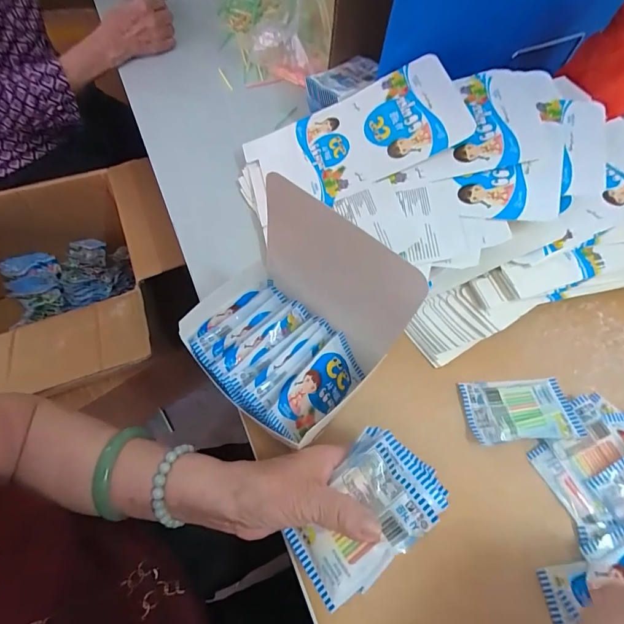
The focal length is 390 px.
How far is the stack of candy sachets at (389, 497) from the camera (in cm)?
28.8
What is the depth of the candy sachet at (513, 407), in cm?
38.6
